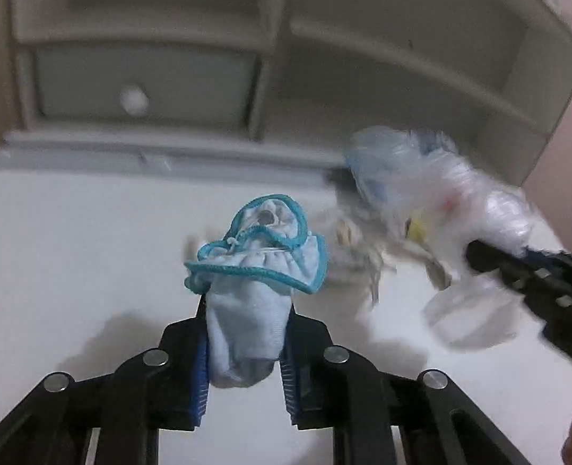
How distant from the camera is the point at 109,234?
203mm

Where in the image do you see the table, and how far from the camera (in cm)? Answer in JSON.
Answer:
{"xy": [28, 242], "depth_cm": 17.3}

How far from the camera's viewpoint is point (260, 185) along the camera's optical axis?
0.286 metres

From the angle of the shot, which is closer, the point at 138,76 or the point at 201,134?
the point at 138,76

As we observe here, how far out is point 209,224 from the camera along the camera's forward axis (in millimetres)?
237

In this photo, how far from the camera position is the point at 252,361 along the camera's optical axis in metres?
0.092

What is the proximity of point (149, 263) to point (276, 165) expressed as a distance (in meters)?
0.164

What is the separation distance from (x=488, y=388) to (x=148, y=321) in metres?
0.255

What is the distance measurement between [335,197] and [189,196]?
0.136 m

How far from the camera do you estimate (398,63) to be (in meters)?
0.284

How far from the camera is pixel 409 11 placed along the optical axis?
0.366 metres

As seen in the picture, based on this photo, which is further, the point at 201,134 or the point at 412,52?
the point at 412,52

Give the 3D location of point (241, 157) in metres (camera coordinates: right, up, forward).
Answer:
(-0.042, 0.072, 0.308)

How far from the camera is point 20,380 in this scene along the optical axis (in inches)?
4.64

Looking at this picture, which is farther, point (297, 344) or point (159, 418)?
point (297, 344)

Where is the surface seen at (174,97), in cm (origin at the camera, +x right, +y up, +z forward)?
(-10.5, 13.1, 28.1)

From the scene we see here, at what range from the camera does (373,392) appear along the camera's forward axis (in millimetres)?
68

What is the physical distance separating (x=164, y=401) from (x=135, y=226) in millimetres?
175
